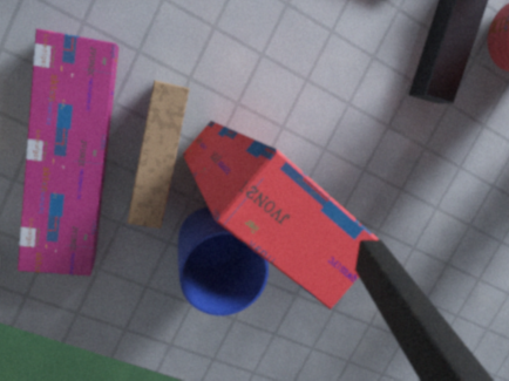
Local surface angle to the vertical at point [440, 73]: 89°
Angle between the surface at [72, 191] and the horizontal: 0°
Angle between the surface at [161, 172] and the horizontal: 0°
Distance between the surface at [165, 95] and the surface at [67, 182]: 8 centimetres
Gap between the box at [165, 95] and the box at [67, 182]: 2 centimetres
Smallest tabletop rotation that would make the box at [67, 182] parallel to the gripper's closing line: 82°
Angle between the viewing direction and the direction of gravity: 21°
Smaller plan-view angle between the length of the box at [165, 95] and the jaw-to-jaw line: 78°
